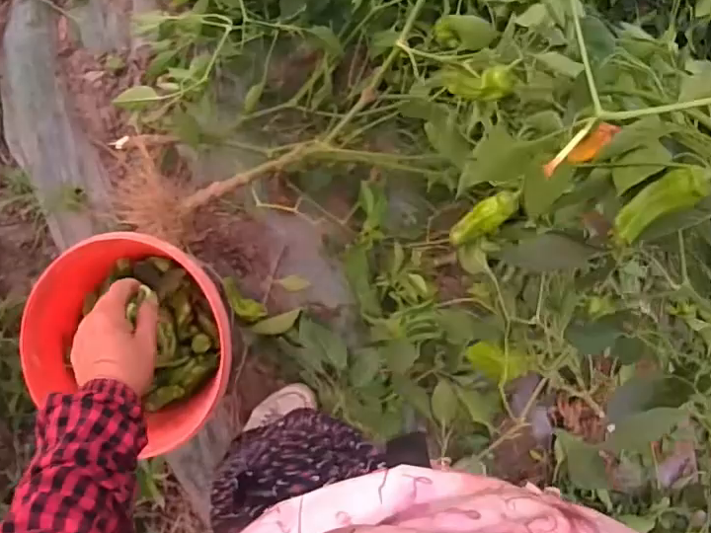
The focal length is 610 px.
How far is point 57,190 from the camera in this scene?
1067 millimetres

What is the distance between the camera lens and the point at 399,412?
113.7cm

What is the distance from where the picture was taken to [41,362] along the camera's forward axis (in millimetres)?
772

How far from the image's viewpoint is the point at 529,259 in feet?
2.123

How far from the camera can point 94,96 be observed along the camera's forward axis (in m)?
1.158

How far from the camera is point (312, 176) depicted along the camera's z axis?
3.828 ft

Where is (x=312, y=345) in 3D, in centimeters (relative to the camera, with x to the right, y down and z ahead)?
(-5.1, 9.0, 69.9)

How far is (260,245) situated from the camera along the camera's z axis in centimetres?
116.6

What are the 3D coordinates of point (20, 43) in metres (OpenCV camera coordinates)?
(-0.704, -0.454, 1.060)

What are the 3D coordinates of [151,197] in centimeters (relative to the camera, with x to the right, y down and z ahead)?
(-33.3, -11.2, 94.7)

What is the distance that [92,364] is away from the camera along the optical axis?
0.462m

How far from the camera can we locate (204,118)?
1038 millimetres
